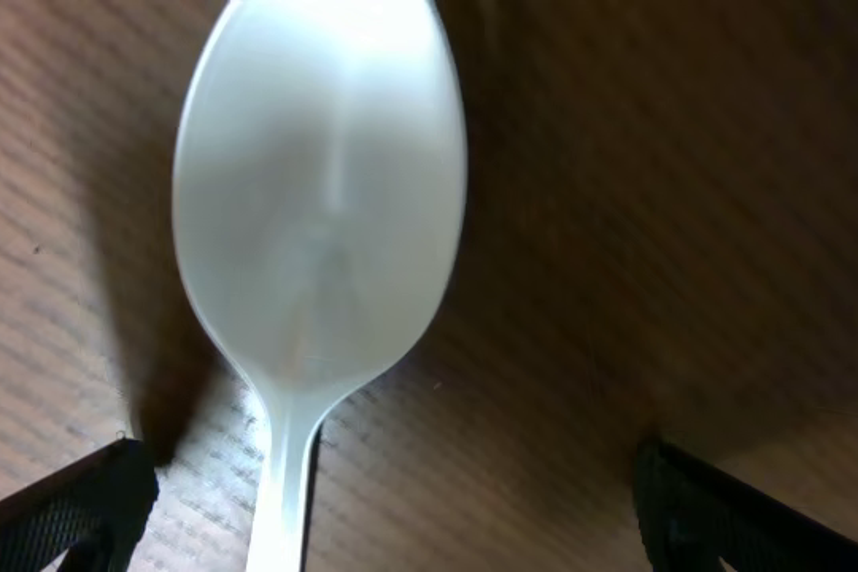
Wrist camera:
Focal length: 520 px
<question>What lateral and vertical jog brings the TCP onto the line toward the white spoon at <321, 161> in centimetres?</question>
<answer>0.8 centimeters left / 5.7 centimeters up</answer>
